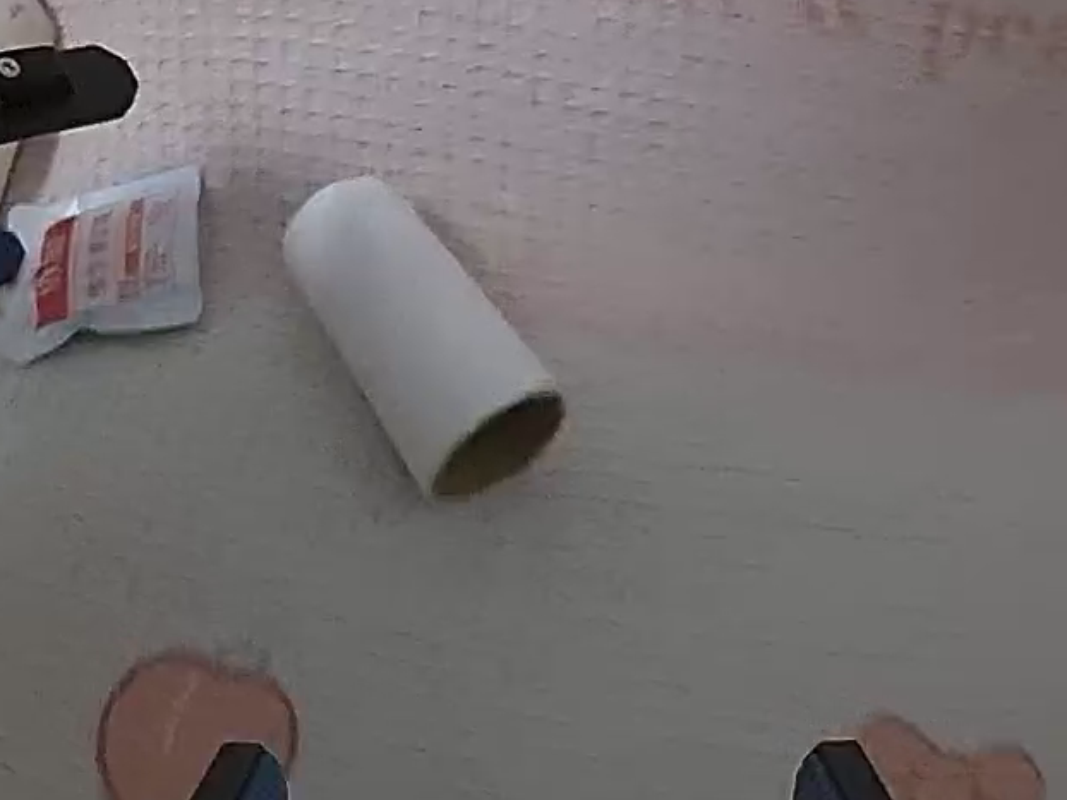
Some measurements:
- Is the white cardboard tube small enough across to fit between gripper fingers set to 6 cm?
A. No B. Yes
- B. Yes
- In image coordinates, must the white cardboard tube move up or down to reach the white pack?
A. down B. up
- B. up
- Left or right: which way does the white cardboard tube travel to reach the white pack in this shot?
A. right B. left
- B. left
